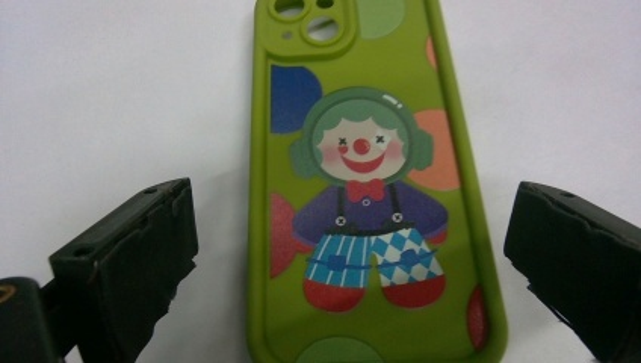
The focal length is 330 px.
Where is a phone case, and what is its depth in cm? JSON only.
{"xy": [372, 291], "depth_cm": 9.9}
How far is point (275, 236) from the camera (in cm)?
10.6
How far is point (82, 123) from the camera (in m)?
0.132
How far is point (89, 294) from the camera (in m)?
0.057
